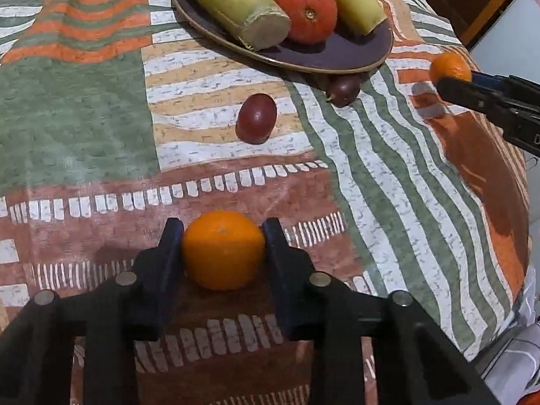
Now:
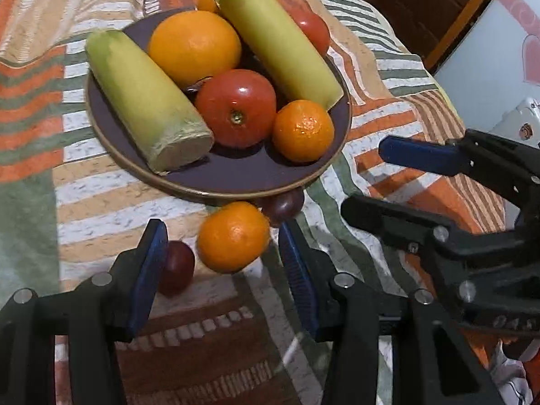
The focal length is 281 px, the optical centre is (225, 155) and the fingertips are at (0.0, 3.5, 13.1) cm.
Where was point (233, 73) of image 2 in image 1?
out of view
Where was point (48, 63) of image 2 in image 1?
out of view
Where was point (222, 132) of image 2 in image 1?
[298, 23]
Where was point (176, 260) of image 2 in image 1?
[261, 110]
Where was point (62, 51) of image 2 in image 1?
out of view
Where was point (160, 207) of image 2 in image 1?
[244, 75]
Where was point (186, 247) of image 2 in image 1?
[271, 100]
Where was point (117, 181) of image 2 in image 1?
[204, 55]
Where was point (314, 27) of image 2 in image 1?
out of view
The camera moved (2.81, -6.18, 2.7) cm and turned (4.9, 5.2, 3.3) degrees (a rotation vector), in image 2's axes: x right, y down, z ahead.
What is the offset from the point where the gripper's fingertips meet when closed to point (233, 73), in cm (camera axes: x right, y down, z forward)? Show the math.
In image 1: out of view, so can't triangulate
Depth: about 15.3 cm
Right of the camera = (x - centre x) * depth / focal length = (233 - 225) * 15.3 / 281 = 0.4 cm
Down from the camera = (y - centre y) * depth / focal length = (73 - 155) * 15.3 / 281 = -4.5 cm
From the fingertips = (right, down, depth) - fingertips = (0.4, -4.5, 15.3) - (0.0, 3.5, 13.1) = (0.4, -8.0, 2.2) cm
Between the fingers? no
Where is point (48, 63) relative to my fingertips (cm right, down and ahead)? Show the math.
In image 1: out of view, so can't triangulate
Depth: about 18.0 cm
Right of the camera: about -13.9 cm
Down from the camera: about -7.3 cm
From the fingertips = (right, down, depth) - fingertips = (-13.9, -7.3, 18.0) - (0.0, 3.5, 13.1) = (-13.9, -10.8, 4.9) cm
Between the fingers? no
